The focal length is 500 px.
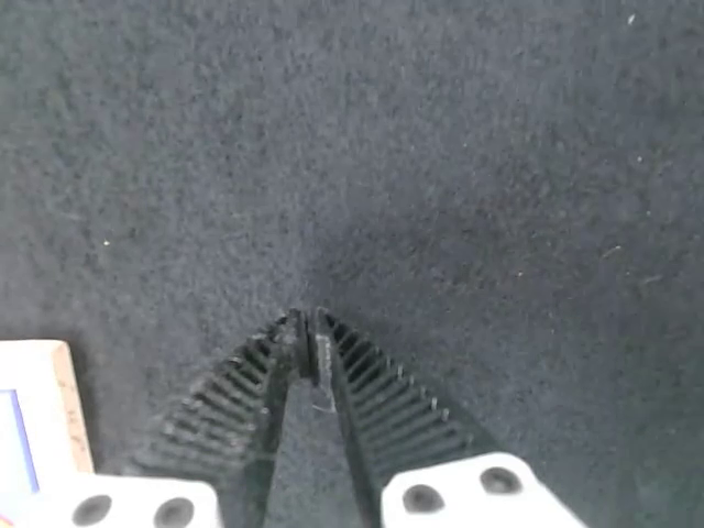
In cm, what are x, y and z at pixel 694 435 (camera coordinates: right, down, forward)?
(9.6, 4.9, 13.7)

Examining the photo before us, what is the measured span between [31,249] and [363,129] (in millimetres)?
90

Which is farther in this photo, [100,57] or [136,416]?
[136,416]

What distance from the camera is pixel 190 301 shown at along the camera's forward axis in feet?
0.429

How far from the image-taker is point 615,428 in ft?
0.448

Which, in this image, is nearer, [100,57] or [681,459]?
[100,57]

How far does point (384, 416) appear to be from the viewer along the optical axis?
9.1cm

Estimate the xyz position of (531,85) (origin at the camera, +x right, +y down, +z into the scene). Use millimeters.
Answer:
(43, -40, 117)

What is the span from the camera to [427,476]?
76mm

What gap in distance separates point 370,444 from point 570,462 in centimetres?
8.4

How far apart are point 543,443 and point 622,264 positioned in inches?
2.09

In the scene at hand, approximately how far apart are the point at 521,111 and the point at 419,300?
5.2cm

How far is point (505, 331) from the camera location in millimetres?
131

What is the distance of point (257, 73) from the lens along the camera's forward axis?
0.117 metres

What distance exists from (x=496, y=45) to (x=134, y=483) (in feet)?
0.369

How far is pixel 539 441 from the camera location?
5.44 inches

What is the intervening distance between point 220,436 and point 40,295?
3.07 inches

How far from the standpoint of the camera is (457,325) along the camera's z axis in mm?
131

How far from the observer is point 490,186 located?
12.2 cm

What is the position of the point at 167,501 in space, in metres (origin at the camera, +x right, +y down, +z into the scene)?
(-0.025, 0.035, 0.071)
